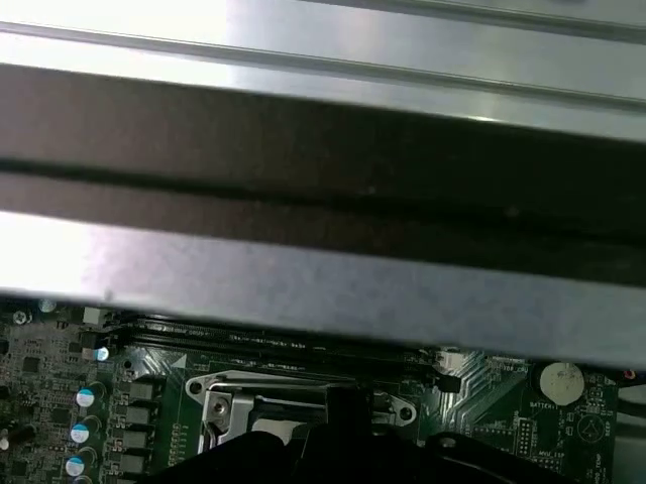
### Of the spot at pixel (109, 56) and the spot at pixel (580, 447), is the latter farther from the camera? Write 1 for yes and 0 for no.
0

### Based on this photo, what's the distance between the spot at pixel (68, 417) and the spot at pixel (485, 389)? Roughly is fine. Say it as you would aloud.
One hundred eighty-eight millimetres.

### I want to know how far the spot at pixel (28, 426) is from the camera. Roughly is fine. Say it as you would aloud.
One hundred seventy-six millimetres.

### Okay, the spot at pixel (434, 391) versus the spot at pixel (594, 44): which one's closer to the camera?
The spot at pixel (434, 391).

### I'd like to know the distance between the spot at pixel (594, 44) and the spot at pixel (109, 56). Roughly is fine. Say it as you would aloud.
Two hundred fifty-seven millimetres.

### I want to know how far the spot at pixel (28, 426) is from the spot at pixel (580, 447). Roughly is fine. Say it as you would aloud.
Two hundred forty-nine millimetres.

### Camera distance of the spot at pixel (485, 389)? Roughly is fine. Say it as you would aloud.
One hundred eighty millimetres.

